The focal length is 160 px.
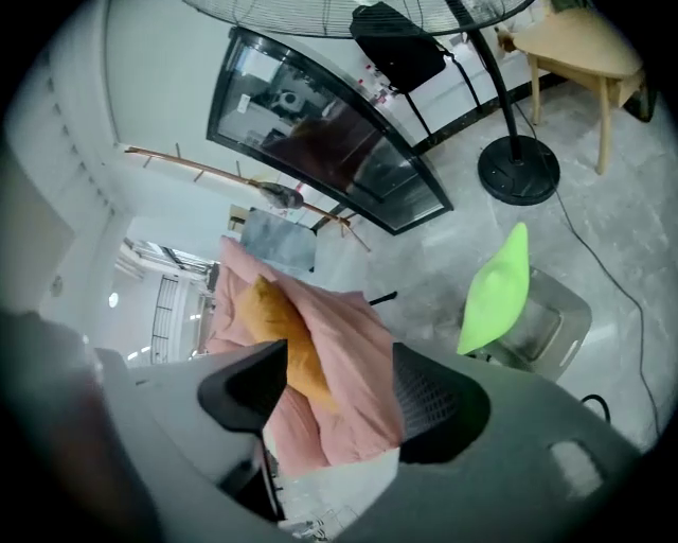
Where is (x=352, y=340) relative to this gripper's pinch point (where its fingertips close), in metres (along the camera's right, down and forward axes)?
(0.034, 0.107, 0.218)

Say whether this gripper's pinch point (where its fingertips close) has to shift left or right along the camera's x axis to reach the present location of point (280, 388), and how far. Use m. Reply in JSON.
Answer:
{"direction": "left", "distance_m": 0.027}

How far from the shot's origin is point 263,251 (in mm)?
1433

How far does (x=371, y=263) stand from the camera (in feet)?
3.58

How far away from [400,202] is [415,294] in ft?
1.56

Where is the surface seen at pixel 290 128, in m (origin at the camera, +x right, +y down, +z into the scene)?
(-0.154, -0.437, 0.402)

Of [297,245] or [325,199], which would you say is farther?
[297,245]

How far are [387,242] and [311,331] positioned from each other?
0.82 metres

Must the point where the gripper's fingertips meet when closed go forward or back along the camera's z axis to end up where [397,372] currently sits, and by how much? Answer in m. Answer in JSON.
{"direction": "back", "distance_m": 0.029}

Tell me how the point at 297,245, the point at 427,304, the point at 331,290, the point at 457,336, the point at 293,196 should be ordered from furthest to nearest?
the point at 297,245
the point at 331,290
the point at 293,196
the point at 427,304
the point at 457,336

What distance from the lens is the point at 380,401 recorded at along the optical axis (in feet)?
0.80

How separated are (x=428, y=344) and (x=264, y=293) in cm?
75.1

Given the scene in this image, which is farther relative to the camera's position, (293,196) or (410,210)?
(293,196)

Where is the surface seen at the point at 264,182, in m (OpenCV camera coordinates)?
(-0.430, -0.479, 0.804)

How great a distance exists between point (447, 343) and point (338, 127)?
0.94 meters

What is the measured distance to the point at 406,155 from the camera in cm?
47.7

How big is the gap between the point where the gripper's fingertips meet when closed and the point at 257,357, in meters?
0.06

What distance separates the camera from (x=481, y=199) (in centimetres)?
58.7

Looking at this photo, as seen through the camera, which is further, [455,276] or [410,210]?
[410,210]

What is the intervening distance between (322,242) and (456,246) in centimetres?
131.4

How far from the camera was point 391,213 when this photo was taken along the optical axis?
78.6 cm

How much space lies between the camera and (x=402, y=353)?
2.95 inches

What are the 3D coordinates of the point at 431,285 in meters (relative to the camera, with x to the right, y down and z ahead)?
(0.460, 0.096, 0.729)

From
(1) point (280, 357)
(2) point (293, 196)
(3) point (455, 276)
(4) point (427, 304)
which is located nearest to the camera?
(1) point (280, 357)

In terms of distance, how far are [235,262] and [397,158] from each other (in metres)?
0.68

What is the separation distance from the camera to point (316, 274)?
1.67m

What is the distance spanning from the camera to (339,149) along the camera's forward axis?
47.7 centimetres
